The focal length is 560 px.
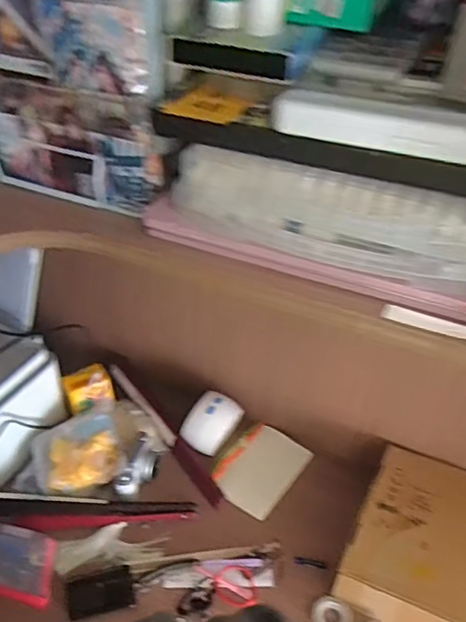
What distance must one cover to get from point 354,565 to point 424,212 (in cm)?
46.0

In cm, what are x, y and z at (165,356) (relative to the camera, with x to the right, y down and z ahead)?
(-11.4, 8.1, 93.3)

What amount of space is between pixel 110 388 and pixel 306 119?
1.888 feet

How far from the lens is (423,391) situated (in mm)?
765

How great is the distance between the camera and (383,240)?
41.9 centimetres

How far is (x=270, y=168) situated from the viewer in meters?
0.450

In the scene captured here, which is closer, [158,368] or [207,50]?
[207,50]

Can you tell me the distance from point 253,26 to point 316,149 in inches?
4.21

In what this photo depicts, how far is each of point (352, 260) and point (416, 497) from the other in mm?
448

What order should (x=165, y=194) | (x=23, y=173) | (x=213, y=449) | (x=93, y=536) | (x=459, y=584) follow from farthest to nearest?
(x=213, y=449), (x=93, y=536), (x=459, y=584), (x=23, y=173), (x=165, y=194)

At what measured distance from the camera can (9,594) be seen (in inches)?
26.22

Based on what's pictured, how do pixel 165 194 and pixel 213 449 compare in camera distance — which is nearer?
pixel 165 194

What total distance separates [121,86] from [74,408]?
52.4cm

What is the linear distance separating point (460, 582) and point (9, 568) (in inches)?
23.83

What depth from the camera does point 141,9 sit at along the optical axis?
47.0cm

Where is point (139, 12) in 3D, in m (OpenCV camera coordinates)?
(-0.072, -0.210, 0.470)

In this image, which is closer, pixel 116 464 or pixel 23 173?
pixel 23 173

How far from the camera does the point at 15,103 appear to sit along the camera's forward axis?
555 millimetres

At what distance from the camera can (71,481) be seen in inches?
30.54

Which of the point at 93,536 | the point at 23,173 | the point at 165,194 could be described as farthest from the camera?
the point at 93,536

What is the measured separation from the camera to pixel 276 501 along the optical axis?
813 millimetres

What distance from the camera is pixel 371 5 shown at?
459 mm

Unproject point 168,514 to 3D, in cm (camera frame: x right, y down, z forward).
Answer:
(-9.5, 30.2, 78.4)
